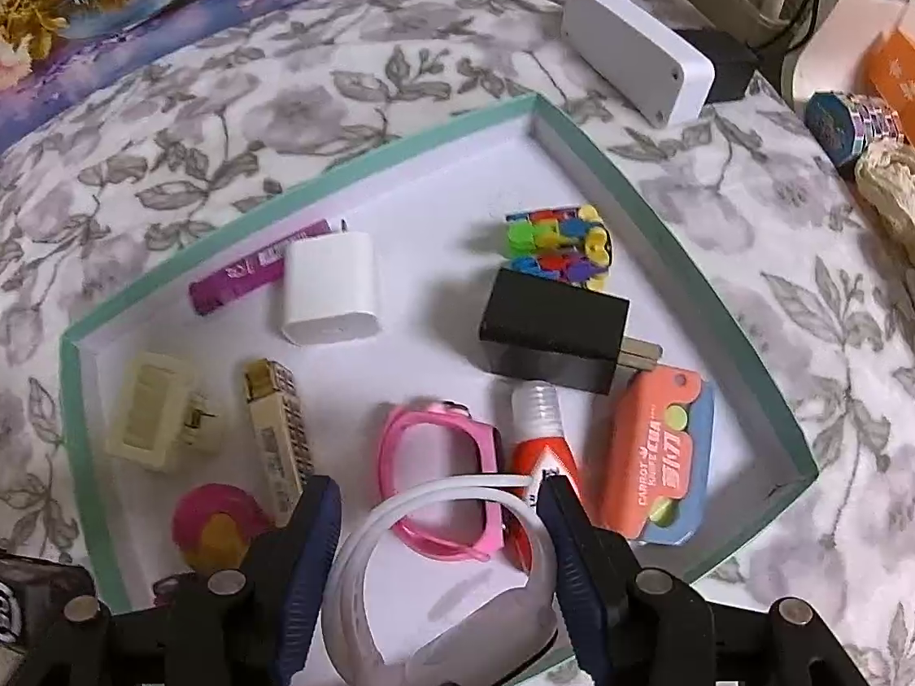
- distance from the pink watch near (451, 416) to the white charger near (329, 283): 3.0 inches
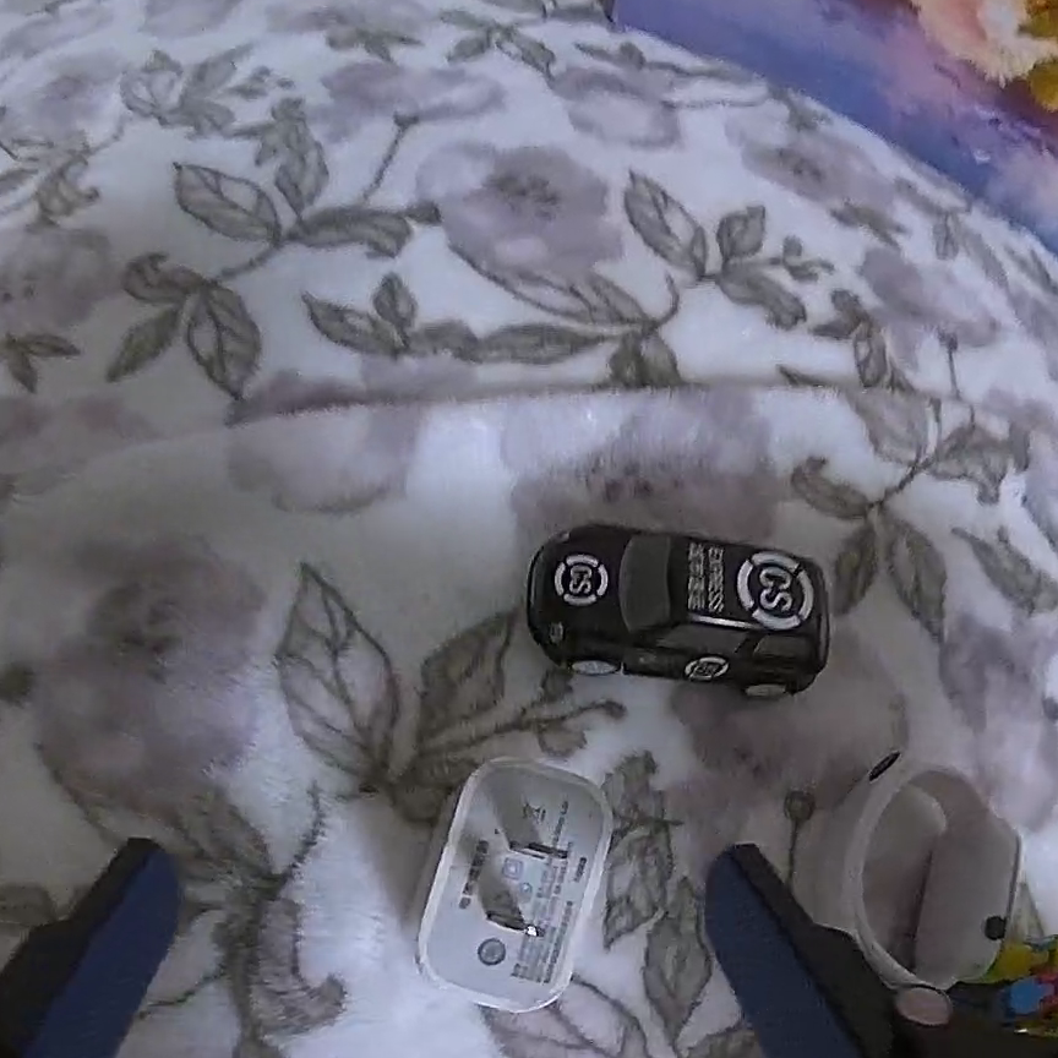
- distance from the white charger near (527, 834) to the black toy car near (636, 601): 2.3 inches
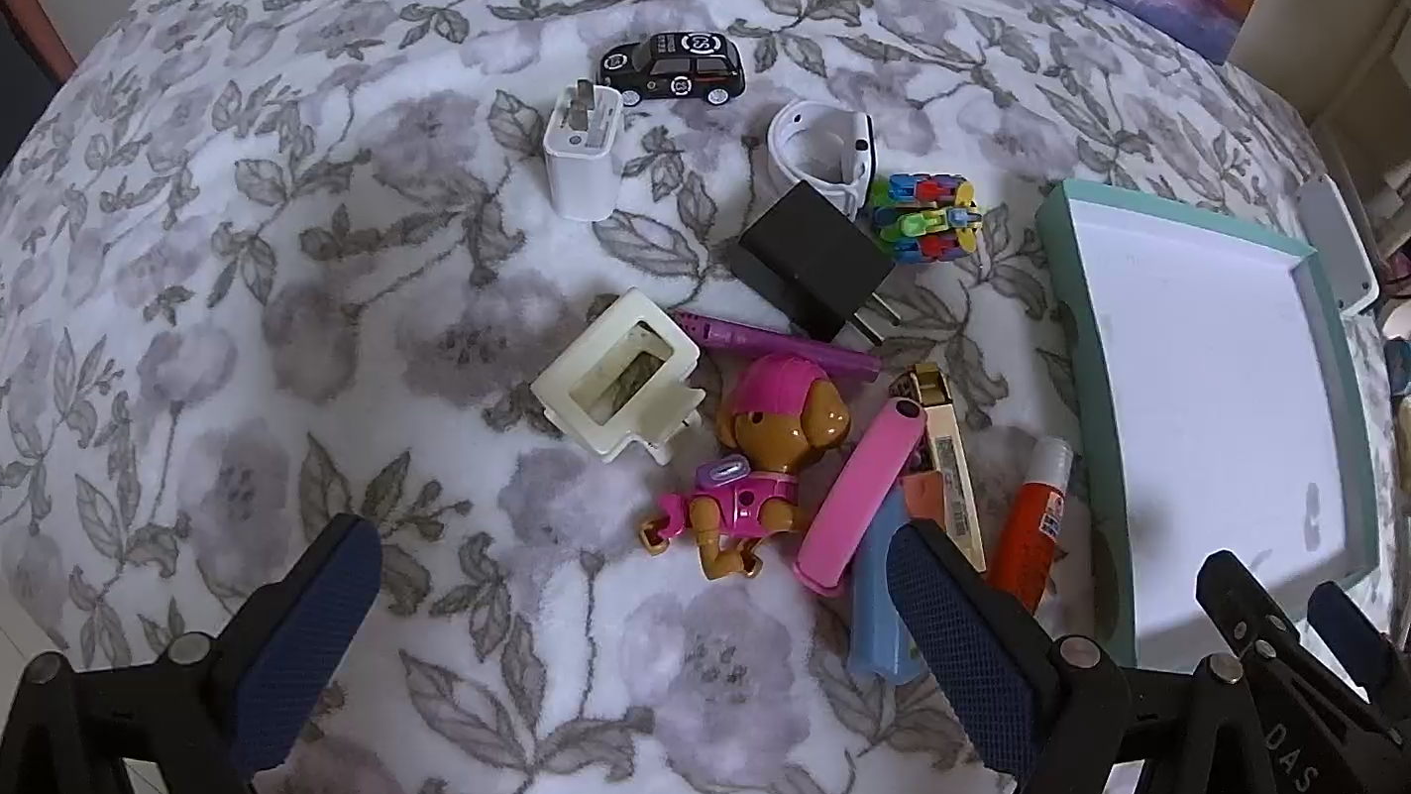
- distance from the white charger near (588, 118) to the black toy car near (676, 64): 2.7 inches
